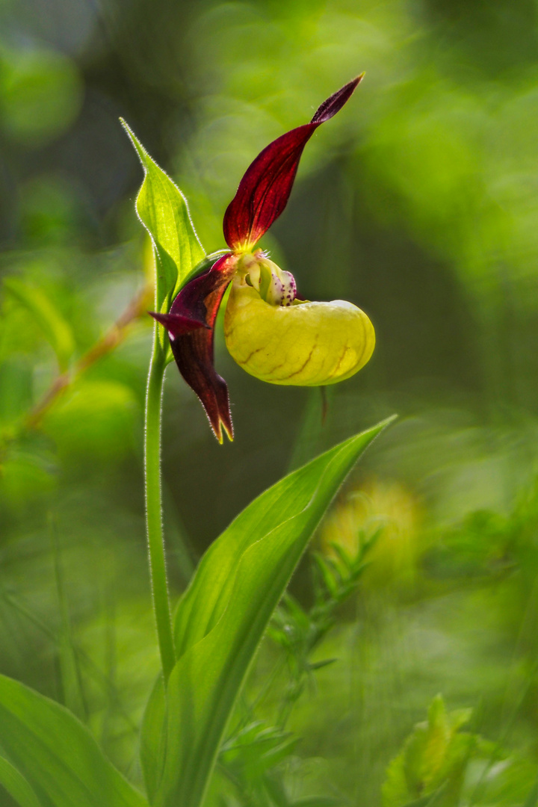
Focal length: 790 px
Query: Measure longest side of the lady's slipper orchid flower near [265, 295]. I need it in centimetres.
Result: 9.0 cm.
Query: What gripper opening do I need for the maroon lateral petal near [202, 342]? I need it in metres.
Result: roughly 0.009 m
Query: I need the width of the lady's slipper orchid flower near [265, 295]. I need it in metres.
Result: Just about 0.044 m.
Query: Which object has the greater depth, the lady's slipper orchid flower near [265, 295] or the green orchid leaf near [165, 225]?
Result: The lady's slipper orchid flower, by depth.
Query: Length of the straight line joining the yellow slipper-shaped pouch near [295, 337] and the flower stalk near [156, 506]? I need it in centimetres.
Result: I'd say 5.1 cm.
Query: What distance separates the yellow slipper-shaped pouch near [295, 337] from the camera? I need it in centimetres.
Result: Close to 18.9 cm.
